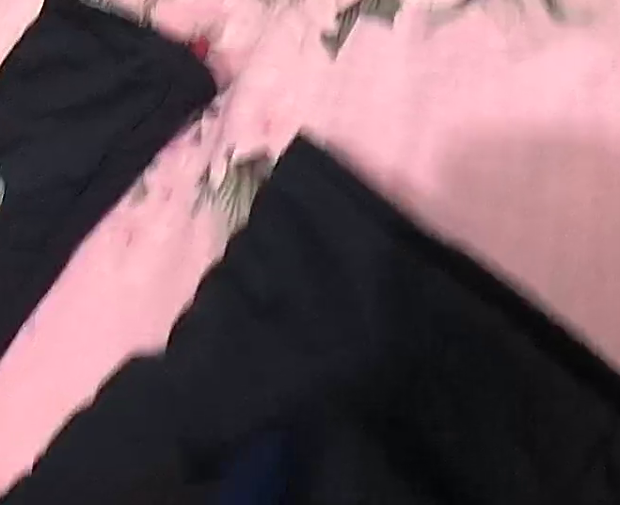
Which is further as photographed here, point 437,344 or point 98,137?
point 98,137

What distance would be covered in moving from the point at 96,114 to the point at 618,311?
18.8 cm

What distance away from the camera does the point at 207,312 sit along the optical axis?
154mm

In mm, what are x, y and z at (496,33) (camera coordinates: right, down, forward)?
(56, -70, 167)

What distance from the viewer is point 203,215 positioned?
178 mm

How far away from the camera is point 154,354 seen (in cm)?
15.6

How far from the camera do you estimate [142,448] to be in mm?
138

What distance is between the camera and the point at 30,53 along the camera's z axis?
0.769ft

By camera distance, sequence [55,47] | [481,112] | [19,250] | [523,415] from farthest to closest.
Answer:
[55,47]
[19,250]
[481,112]
[523,415]

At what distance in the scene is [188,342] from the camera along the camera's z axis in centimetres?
15.2

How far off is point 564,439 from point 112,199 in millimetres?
165

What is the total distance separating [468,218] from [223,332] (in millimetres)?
70

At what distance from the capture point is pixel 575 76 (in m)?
0.150

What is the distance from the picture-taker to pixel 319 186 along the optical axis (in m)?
0.157

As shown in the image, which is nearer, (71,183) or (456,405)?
(456,405)

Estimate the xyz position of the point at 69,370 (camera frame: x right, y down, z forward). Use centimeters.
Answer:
(-8.0, 3.6, 17.5)

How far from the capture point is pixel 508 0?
0.172 metres

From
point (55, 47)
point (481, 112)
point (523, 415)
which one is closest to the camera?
point (523, 415)

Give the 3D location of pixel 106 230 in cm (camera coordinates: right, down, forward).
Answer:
(-7.2, -0.8, 19.5)

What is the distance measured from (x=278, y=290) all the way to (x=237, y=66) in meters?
0.098

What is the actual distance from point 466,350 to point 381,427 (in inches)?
1.01

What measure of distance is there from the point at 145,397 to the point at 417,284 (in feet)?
0.254

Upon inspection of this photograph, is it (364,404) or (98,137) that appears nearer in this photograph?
(364,404)
